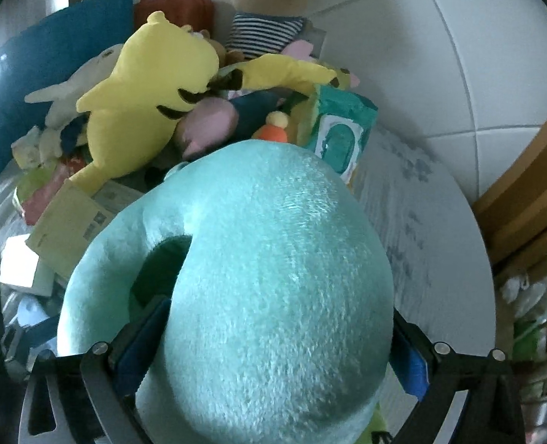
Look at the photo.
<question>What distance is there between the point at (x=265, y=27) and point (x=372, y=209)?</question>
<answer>41.2 cm</answer>
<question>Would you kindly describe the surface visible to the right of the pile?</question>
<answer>A pale, scuffed flat surface</answer>
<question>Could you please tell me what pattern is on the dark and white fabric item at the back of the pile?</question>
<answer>Stripes</answer>
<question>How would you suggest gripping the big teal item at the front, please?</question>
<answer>Squeeze its soft sides gently</answer>
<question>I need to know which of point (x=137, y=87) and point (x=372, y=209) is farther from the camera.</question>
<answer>point (x=372, y=209)</answer>
